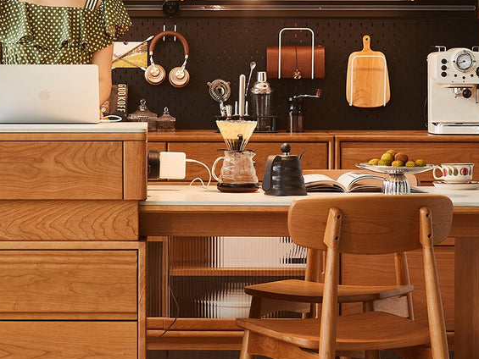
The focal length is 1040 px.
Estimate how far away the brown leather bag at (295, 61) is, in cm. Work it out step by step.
Edge pixels: (266, 61), (324, 61)
Actual size parallel to the image plane ≈ 28.0 cm
Size in pixels = 324 - 266 = 58 px
Distance = focal length × actual size / size in pixels = 1040 × 28.0 / 58 = 502.1 cm
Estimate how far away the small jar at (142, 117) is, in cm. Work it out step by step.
Edge pixels: (128, 115), (156, 130)
Actual size parallel to the image plane ≈ 14.6 cm
Size in pixels = √((156 - 128)² + (130 - 115)²) = 32 px
Distance = focal length × actual size / size in pixels = 1040 × 14.6 / 32 = 474.5 cm
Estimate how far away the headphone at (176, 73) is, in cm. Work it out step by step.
Edge pixels: (176, 31), (176, 87)
Actual size parallel to the image plane ≈ 27.4 cm
Size in pixels = 87 - 31 = 56 px
Distance = focal length × actual size / size in pixels = 1040 × 27.4 / 56 = 508.9 cm
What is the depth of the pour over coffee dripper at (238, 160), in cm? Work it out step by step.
Edge pixels: (232, 119), (234, 192)
Actual size parallel to the image plane ≈ 21.8 cm
Size in pixels = √((234 - 232)² + (192 - 119)²) = 73 px
Distance = focal length × actual size / size in pixels = 1040 × 21.8 / 73 = 310.6 cm
